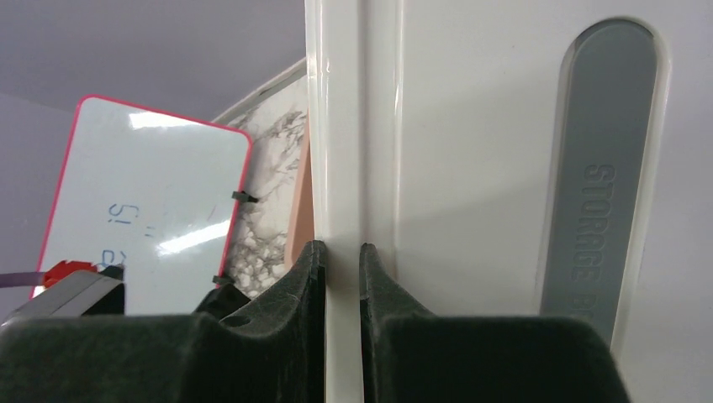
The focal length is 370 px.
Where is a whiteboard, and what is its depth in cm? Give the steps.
Location: (142, 216)
Edge pixels: (57, 191), (230, 233)
Span in pixels = sqrt((230 - 57)^2 + (233 - 191)^2) = 178 px
Real span ≈ 29.7 cm
Distance from the camera = focal length * real span / span in pixels = 370 * 29.7 / 178 = 61.7 cm
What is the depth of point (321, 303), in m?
0.106
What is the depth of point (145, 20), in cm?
56.2
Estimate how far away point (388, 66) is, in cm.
13.5
